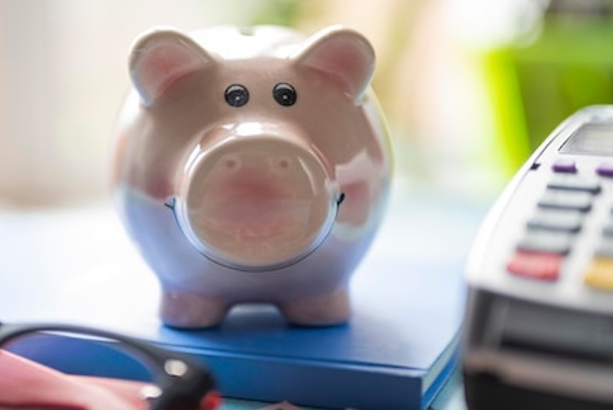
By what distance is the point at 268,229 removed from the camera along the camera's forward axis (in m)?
0.48

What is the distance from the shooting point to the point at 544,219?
17.0 inches

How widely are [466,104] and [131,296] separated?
56 cm

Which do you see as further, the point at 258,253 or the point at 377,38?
the point at 377,38

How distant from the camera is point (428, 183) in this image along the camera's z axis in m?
1.02

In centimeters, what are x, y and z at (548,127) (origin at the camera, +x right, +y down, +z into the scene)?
(18, -6, 87)

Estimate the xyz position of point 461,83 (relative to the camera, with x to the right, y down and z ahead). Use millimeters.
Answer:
(145, -114, 1068)

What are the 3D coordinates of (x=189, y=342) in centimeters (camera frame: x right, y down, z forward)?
(-5, 6, 52)

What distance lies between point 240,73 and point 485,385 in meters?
0.19

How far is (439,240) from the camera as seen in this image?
810 millimetres

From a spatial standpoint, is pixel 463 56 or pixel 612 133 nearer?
pixel 612 133

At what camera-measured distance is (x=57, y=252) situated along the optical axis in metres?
0.72

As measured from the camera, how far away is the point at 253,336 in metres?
0.53

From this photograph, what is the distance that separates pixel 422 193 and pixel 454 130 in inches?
5.1

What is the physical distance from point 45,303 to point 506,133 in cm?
43

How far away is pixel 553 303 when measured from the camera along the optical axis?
391mm

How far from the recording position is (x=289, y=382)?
50 centimetres

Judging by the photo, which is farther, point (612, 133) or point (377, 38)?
point (377, 38)

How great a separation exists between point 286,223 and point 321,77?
0.25 feet

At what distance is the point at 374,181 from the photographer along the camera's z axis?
0.53 metres

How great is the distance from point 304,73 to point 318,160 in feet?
0.17
